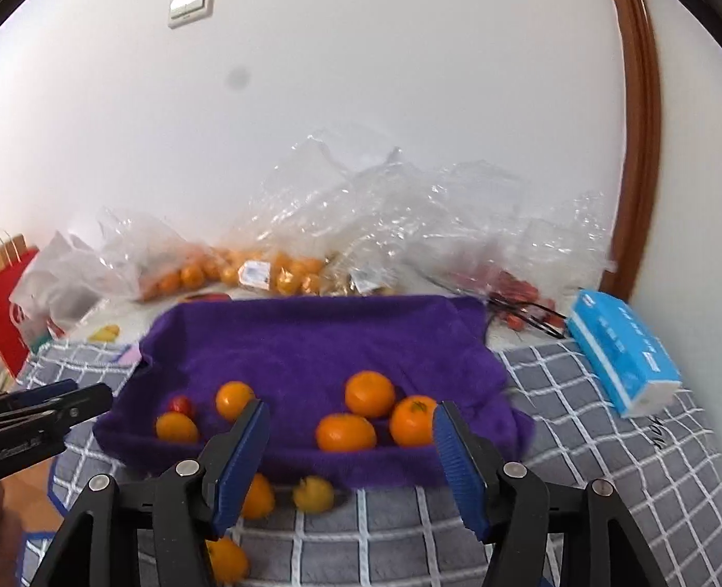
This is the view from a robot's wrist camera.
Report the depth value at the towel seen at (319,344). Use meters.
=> 0.338 meters
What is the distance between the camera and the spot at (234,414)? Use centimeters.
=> 22.7 centimeters
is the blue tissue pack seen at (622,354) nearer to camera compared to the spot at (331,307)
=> Yes
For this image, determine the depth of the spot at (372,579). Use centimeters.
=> 13.3 centimeters
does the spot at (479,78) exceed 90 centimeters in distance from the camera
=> No
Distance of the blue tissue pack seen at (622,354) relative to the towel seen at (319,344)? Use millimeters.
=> 327 millimeters
